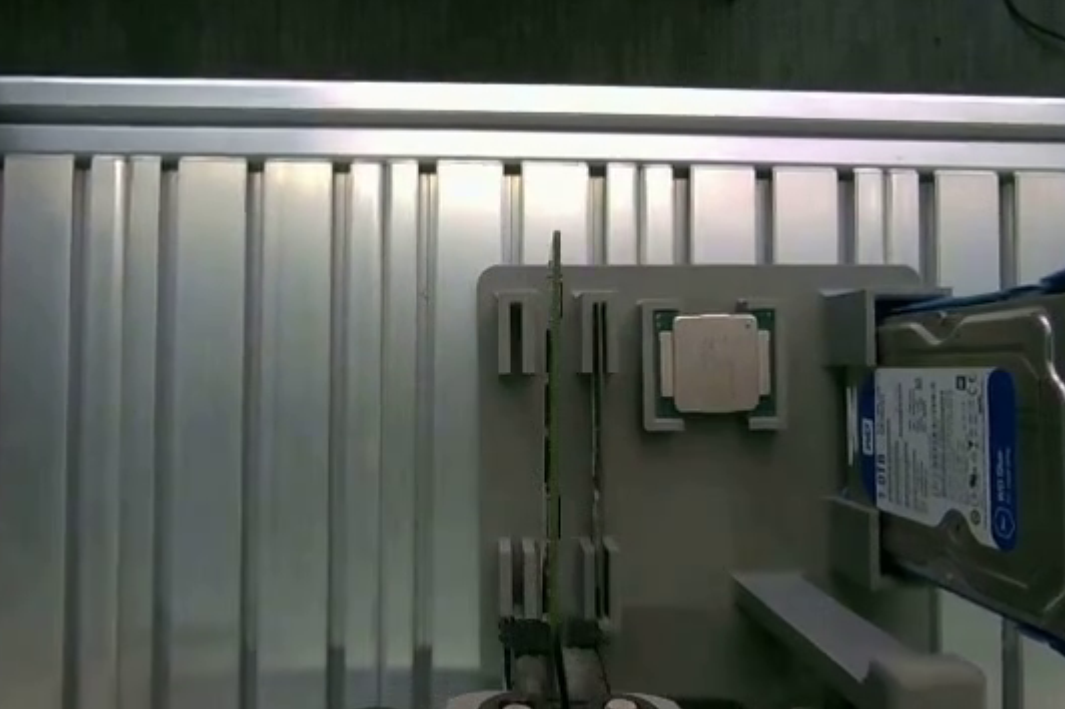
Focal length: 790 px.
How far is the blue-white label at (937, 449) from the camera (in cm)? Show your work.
Actual size ≈ 5.7 cm
Edges: (937, 369), (937, 523)
Apparent size = 523 − 369 = 154 px
Distance = focal length × actual size / apparent size = 790 × 5.7 / 154 = 29.2 cm
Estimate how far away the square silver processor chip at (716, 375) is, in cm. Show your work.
Actual size ≈ 4.3 cm
Edges: (716, 315), (716, 413)
Apparent size = 413 − 315 = 98 px
Distance = focal length × actual size / apparent size = 790 × 4.3 / 98 = 34.7 cm
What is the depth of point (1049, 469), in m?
0.230
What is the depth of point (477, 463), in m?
0.361
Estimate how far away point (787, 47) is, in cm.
126.2
